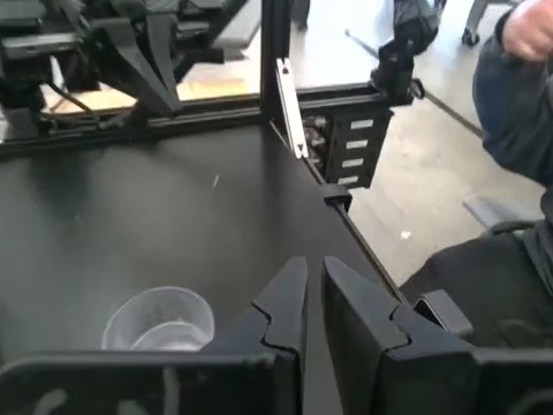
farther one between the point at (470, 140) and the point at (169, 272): the point at (470, 140)
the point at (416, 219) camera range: 1.8 m
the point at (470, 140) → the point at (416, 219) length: 1.0 m
